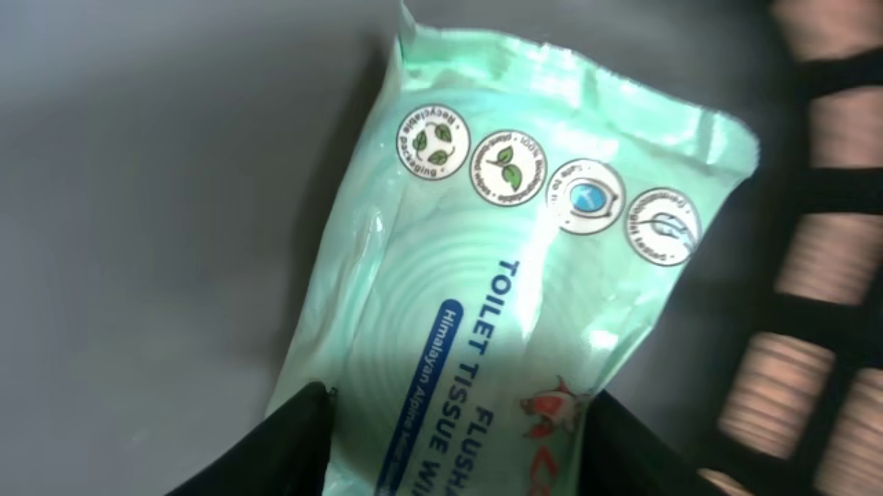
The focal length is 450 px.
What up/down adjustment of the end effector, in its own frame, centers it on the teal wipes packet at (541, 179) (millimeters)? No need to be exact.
Up by 48 millimeters.
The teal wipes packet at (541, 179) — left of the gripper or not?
No.
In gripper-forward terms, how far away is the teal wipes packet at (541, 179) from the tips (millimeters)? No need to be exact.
Around 8 millimeters.
